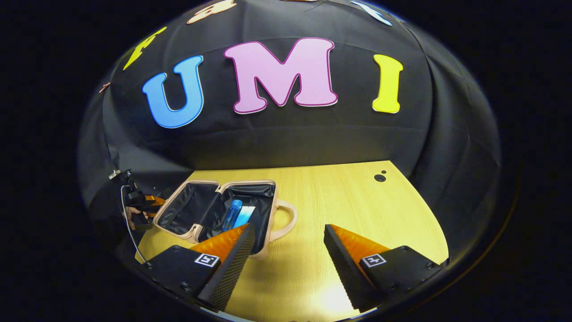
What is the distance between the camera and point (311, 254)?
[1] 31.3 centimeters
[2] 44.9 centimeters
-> 1
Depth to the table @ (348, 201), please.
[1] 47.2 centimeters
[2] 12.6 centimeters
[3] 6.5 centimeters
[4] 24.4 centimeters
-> 1
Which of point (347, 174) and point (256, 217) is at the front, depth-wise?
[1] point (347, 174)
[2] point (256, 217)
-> 2
